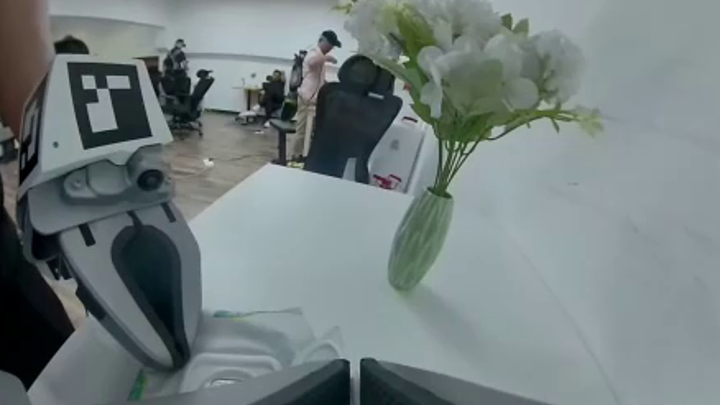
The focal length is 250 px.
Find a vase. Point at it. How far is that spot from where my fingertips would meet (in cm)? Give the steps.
Where the fingertips would meet: pixel (335, 351), depth: about 10.7 cm
Vase: pixel (416, 239), depth: about 27.0 cm
Forward = object depth - fingertip depth = 27.0 - 10.7 = 16.3 cm
Right of the fingertips: about 8.0 cm
Down from the fingertips: about -4.7 cm
Total distance = sqrt(forward^2 + right^2 + down^2) = sqrt(16.3^2 + 8.0^2 + (-4.7)^2) = 18.8 cm
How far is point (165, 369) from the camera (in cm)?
12.6
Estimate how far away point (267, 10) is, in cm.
404.1
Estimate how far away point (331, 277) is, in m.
0.310
